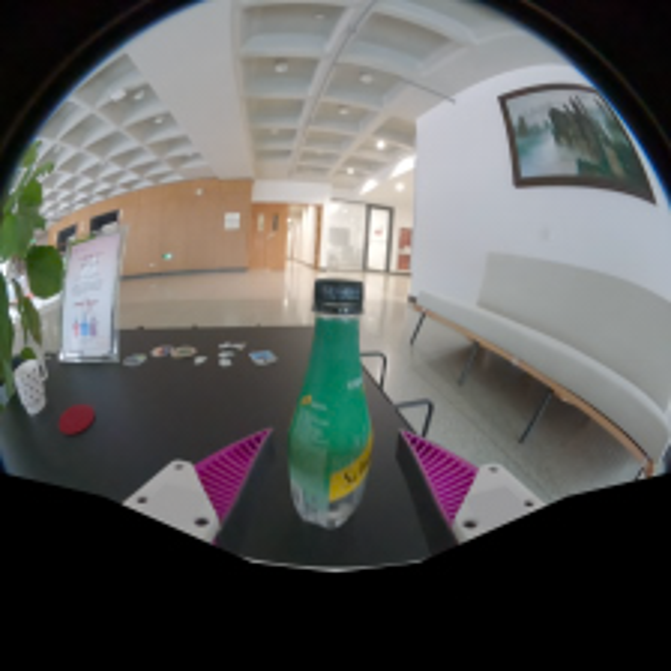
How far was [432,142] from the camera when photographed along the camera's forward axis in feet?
8.540

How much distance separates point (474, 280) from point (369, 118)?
3.315m

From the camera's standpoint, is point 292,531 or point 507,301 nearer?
point 292,531

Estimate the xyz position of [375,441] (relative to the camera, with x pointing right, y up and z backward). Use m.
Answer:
(0.053, -0.141, -0.324)

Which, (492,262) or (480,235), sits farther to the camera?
(480,235)

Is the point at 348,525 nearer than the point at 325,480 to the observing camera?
No

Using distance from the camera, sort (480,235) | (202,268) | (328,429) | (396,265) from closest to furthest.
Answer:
(328,429) < (480,235) < (202,268) < (396,265)

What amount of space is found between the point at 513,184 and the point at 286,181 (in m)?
6.759

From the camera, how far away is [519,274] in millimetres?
1496

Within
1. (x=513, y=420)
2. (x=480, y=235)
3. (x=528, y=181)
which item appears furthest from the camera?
(x=480, y=235)

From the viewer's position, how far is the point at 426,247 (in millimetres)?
3186

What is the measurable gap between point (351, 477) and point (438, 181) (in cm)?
350.3

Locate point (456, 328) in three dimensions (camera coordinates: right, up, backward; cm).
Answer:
(70.9, 3.9, -142.4)

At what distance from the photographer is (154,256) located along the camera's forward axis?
6109 mm

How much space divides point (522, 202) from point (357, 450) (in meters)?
2.451

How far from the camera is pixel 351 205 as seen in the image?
7234mm

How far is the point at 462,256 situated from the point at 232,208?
257.17 inches

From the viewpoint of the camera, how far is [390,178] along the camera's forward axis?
538.9cm

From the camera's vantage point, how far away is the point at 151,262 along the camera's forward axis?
241.14 inches

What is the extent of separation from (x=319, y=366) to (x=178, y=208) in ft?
27.099

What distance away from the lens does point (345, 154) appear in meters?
4.716

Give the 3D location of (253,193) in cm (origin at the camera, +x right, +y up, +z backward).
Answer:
(-241.4, 413.2, -658.6)

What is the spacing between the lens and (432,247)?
9.988ft
